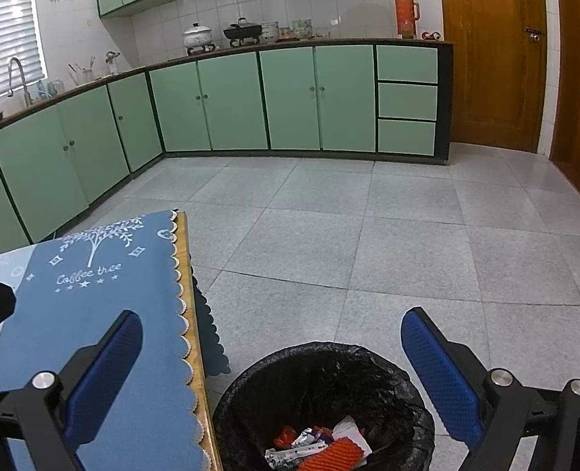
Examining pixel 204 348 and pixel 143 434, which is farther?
pixel 204 348

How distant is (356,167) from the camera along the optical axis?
193.9 cm

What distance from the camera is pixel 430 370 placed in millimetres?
96

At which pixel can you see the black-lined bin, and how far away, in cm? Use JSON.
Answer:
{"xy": [324, 439], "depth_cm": 58.3}

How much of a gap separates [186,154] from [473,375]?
8.460ft

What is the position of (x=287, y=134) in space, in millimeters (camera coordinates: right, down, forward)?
(-13, -673, 2069)

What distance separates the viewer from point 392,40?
59.83 inches

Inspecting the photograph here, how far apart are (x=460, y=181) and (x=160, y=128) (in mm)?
2206

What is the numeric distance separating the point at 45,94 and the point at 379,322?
2507 mm

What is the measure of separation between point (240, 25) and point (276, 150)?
928mm

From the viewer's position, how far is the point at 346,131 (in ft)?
6.366

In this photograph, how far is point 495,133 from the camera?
6.824 ft

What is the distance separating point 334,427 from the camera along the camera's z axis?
614 mm

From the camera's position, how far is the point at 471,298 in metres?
0.986

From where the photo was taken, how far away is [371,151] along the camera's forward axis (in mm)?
1966

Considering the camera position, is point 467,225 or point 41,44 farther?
point 41,44

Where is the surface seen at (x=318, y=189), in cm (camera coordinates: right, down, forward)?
(15.4, -24.7, 172.9)

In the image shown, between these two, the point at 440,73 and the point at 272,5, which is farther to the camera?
the point at 272,5
